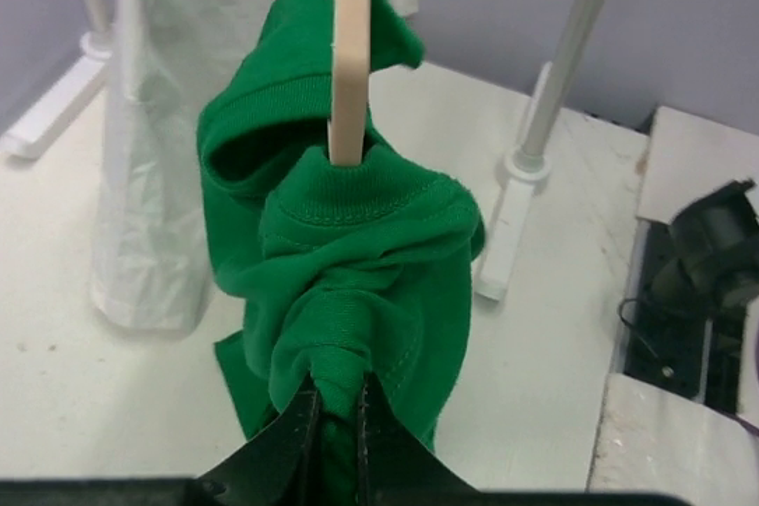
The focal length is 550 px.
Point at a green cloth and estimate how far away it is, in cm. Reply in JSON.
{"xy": [347, 259], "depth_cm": 13.6}
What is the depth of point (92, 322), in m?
0.511
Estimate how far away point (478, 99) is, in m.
0.692
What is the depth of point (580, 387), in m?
0.517
